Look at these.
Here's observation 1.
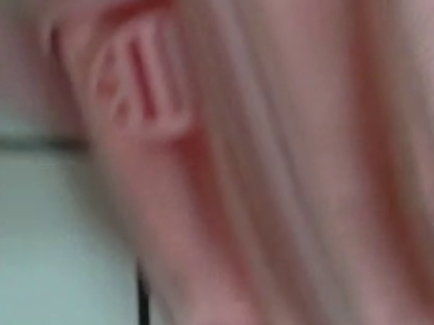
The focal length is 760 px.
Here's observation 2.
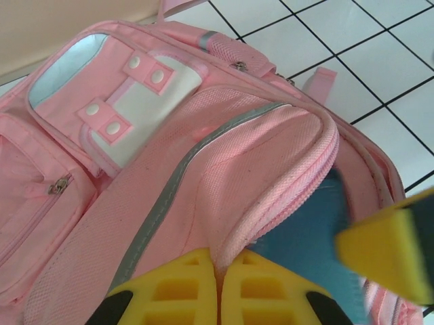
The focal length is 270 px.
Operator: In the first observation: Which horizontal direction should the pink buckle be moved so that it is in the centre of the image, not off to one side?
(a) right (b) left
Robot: (a)
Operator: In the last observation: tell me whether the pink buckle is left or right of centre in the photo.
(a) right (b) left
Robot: (b)
